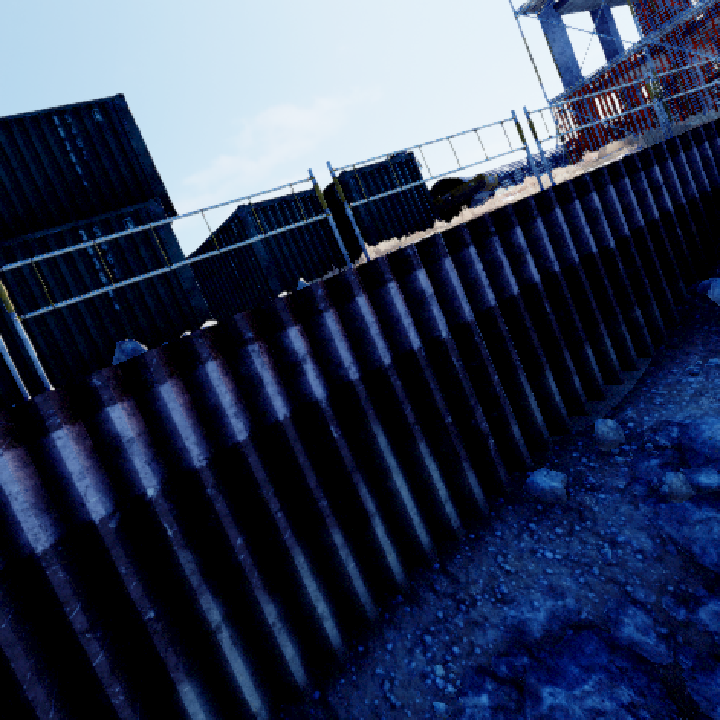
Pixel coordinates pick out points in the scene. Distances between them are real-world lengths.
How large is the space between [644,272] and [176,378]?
805cm

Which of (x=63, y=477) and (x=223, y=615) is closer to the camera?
(x=63, y=477)

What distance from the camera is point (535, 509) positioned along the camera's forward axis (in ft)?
21.4

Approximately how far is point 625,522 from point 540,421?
1.67m

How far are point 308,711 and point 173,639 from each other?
1.64 m

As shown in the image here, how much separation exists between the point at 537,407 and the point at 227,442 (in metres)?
4.50

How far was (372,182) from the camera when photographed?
12.8 m

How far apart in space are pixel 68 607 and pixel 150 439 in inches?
61.8

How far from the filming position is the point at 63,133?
28.9ft

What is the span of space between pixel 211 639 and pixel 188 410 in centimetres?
225

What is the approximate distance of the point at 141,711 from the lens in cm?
434

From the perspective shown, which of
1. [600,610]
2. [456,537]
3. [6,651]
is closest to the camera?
[6,651]

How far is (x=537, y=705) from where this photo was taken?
15.6 feet

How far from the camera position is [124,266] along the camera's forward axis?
797 centimetres

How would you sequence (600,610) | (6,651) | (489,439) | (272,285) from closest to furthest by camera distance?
(6,651) → (600,610) → (489,439) → (272,285)

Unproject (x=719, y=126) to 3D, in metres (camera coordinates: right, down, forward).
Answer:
(7.44, -4.90, 10.90)

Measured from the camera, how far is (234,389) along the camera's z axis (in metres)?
5.11

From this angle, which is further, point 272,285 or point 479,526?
point 272,285

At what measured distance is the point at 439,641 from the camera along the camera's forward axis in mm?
5349

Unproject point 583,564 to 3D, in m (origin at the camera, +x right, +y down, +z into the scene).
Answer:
(2.48, 2.30, 5.79)

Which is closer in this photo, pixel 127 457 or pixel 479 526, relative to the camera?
pixel 127 457

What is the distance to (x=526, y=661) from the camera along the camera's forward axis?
508 centimetres

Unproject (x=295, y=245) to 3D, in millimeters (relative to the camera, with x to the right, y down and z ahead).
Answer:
(-1632, -2859, 12032)
